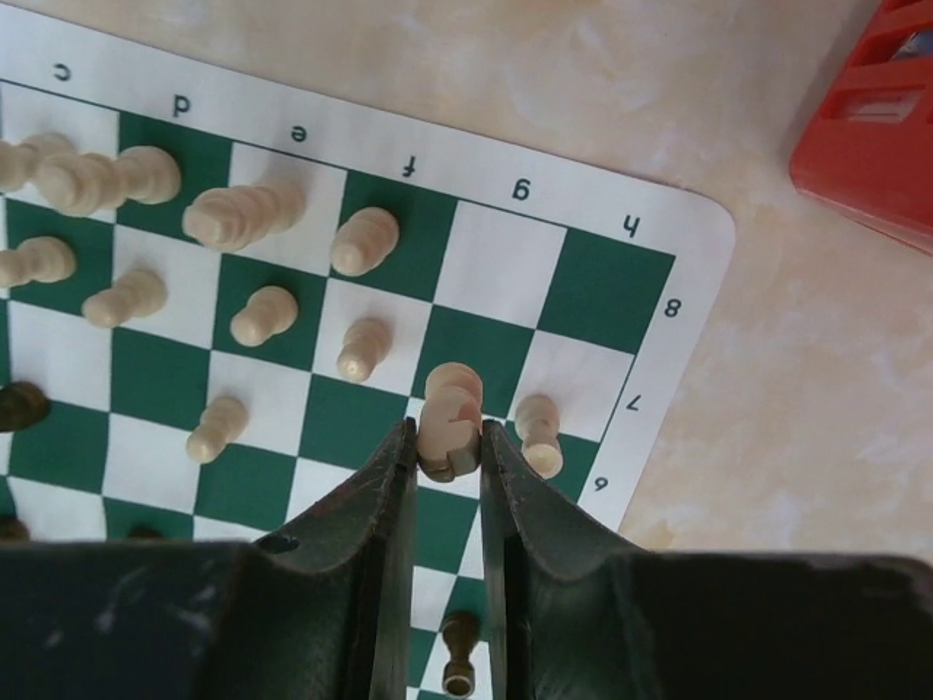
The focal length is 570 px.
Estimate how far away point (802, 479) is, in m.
0.222
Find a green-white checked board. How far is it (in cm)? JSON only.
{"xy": [559, 276], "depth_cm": 19.4}
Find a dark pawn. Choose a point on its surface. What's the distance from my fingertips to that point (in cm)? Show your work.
Where the fingertips would meet: at (452, 432), depth ≈ 14.9 cm
Dark pawn: at (24, 404), depth ≈ 20.8 cm
Ahead = object depth − fingertip depth = 20.8 − 14.9 = 5.9 cm
Right of the fingertips ≈ -16.0 cm
Down from the fingertips ≈ -0.2 cm
Total distance = √(ahead² + right² + down²) = √(5.9² + (-16.0)² + (-0.2)²) = 17.1 cm
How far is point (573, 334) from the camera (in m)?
0.202
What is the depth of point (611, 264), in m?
0.192
